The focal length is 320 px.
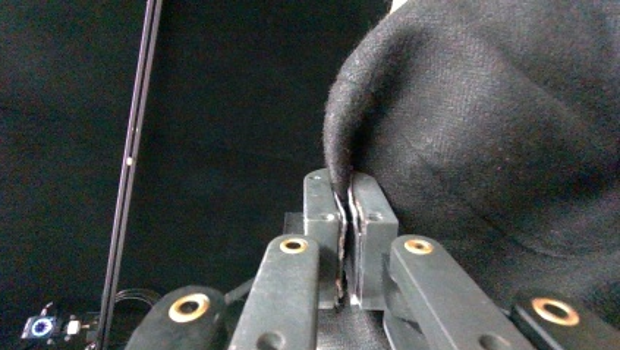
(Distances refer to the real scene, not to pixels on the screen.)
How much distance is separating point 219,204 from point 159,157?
0.283 m

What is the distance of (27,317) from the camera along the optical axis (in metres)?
1.060

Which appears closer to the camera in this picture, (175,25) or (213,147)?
(175,25)

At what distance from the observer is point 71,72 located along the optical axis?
2.983ft

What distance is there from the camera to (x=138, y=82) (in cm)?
96.4

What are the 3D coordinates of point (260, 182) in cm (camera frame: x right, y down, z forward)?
(-20.0, 3.0, 128.0)

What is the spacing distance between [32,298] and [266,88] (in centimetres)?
106.6

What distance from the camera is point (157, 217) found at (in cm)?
115.9

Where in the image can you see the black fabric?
[474, 132]

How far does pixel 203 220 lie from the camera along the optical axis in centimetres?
123.5

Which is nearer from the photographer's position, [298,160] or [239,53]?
[239,53]

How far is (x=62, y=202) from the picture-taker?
39.35 inches

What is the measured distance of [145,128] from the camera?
3.430 feet

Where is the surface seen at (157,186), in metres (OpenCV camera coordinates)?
(-0.542, 0.042, 1.124)

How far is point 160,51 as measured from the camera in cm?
99.5

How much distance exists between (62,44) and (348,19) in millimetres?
927

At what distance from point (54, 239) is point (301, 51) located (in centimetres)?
105.3

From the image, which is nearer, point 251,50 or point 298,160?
point 251,50
